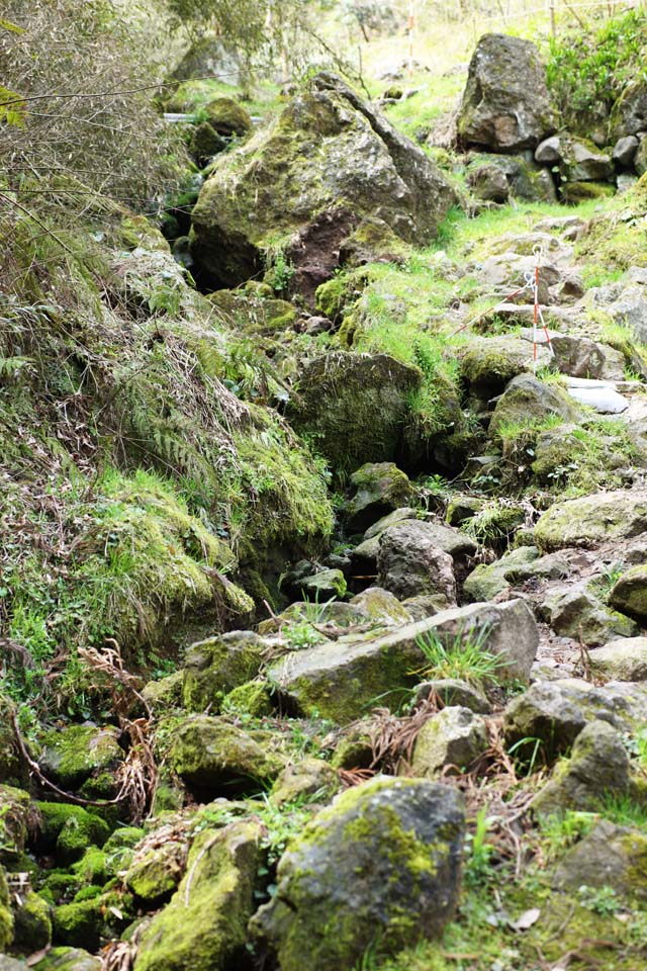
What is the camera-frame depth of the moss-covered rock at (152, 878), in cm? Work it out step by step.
Opposite edges: (132, 896), (188, 847)
Physical span across the view ≈ 22.2 cm
Apparent span = √((188 − 132)² + (896 − 847)²) = 74 px
Focal length ≈ 890 px
Distance from the camera = focal length × physical span / apparent span = 890 × 22.2 / 74 = 267.0 cm
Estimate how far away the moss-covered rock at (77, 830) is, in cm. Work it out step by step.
Opposite edges: (34, 832), (110, 832)
Physical span across the view ≈ 27.3 cm
Apparent span = 110 − 34 = 76 px
Distance from the camera = focal length × physical span / apparent span = 890 × 27.3 / 76 = 319.7 cm
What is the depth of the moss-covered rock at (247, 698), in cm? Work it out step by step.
Opposite edges: (220, 707), (274, 707)
Physical span across the view ≈ 20.5 cm
Apparent span = 274 − 220 = 54 px
Distance from the camera = focal length × physical span / apparent span = 890 × 20.5 / 54 = 337.9 cm
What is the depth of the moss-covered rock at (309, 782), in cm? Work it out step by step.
Opposite edges: (272, 786), (341, 783)
Physical span across the view ≈ 21.1 cm
Apparent span = √((341 − 272)² + (786 − 783)²) = 69 px
Distance from the camera = focal length × physical span / apparent span = 890 × 21.1 / 69 = 272.2 cm
